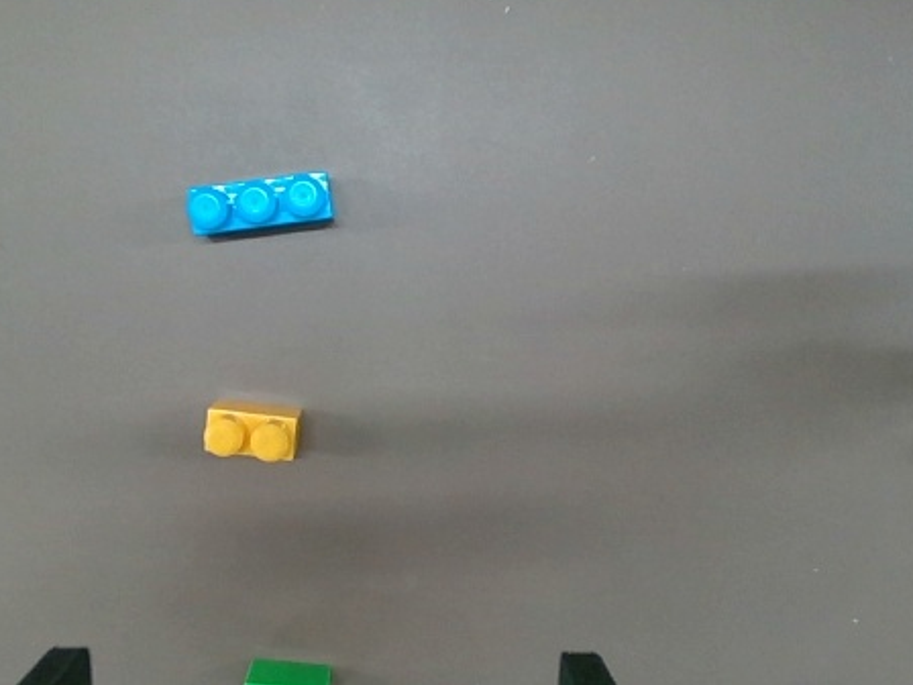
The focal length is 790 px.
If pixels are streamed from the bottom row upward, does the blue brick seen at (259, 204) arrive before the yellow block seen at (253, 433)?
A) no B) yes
A

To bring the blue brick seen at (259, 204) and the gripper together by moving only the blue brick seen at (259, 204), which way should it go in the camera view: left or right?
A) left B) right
B

